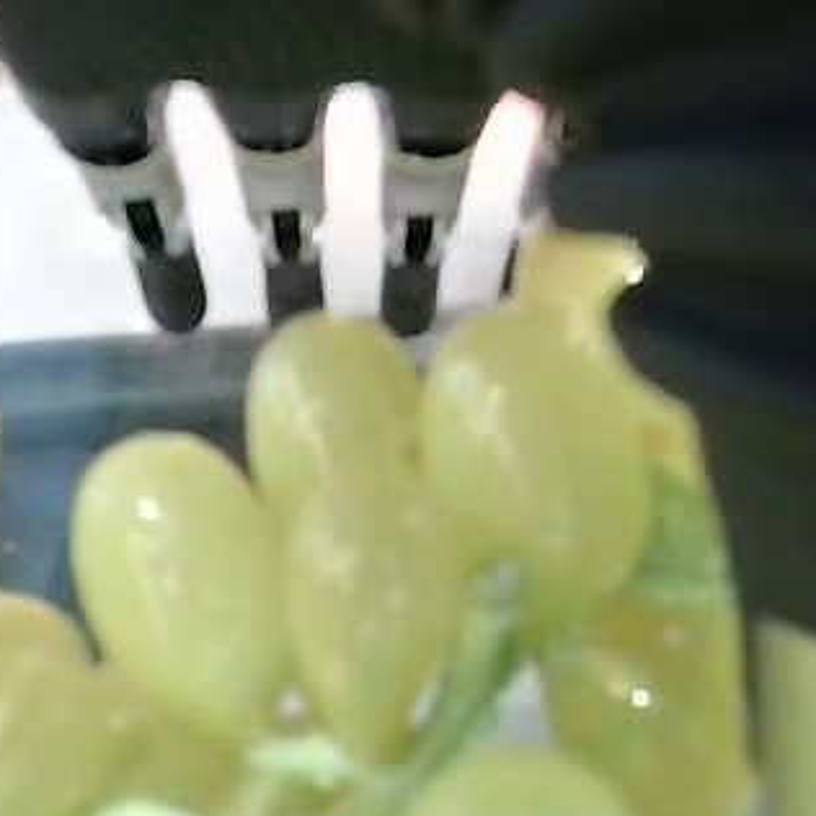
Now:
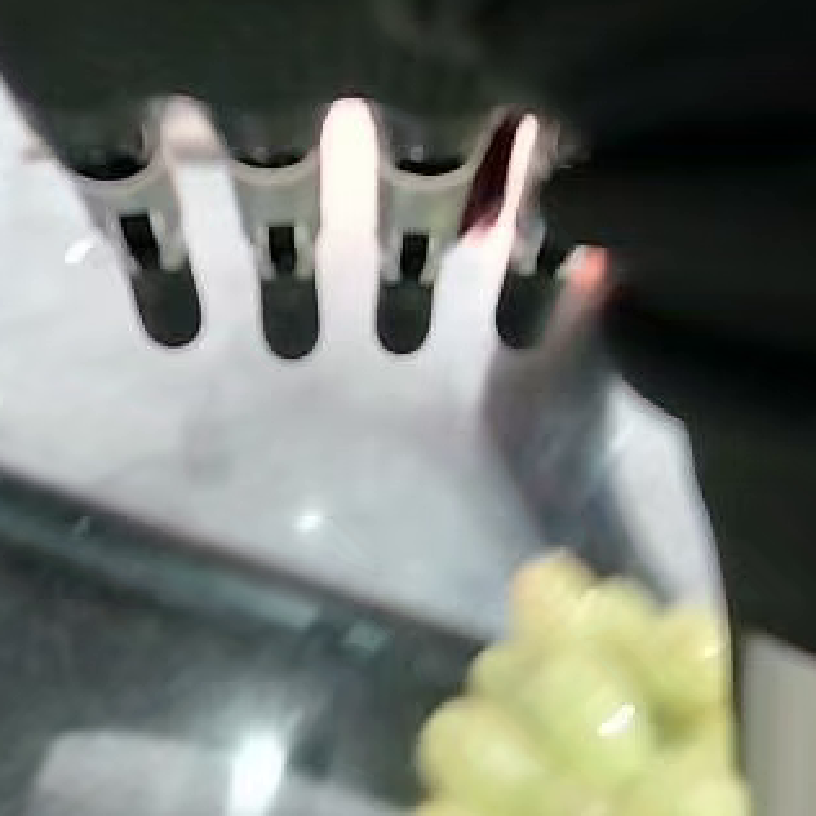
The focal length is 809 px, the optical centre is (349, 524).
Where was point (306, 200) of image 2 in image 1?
moved
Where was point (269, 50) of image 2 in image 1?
on the gripper
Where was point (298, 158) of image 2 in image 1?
on the gripper
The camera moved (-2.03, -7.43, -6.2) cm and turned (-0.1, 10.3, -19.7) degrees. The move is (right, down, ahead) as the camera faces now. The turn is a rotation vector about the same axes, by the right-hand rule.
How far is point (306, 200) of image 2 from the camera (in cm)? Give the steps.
In image 1: it moved, so can't triangulate
Depth by eye ≈ 13.2 cm
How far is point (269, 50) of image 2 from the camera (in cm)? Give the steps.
In image 1: it moves with the camera, so can't triangulate
Depth by eye ≈ 7.0 cm
